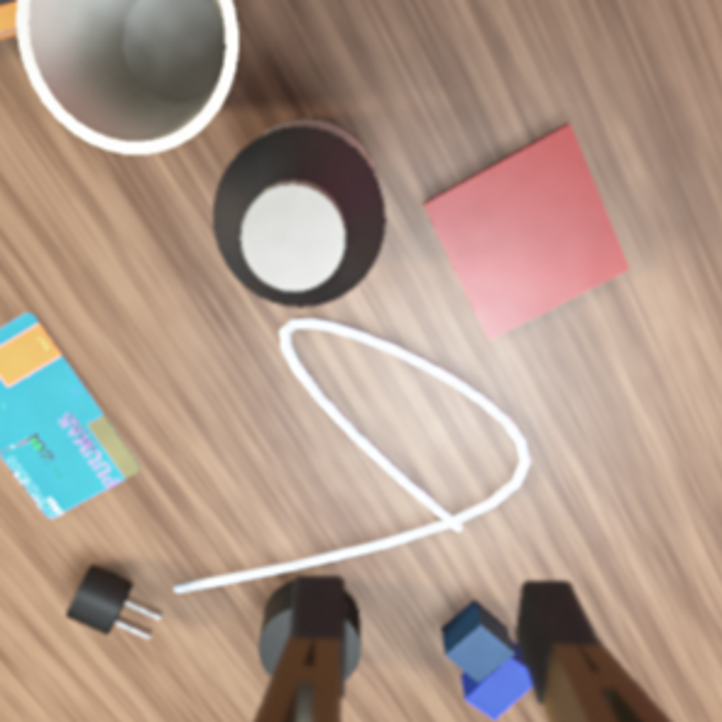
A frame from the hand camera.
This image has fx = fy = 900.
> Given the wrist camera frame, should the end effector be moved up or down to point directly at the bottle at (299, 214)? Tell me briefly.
Head up to aim at the bottle at (299, 214).
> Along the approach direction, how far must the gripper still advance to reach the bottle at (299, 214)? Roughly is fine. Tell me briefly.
Around 6 inches forward.
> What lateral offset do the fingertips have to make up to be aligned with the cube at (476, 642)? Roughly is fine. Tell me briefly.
2 inches to the right, roughly.
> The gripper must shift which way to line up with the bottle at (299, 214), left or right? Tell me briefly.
Left, no doubt.
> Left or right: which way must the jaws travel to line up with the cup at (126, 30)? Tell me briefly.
That's left.
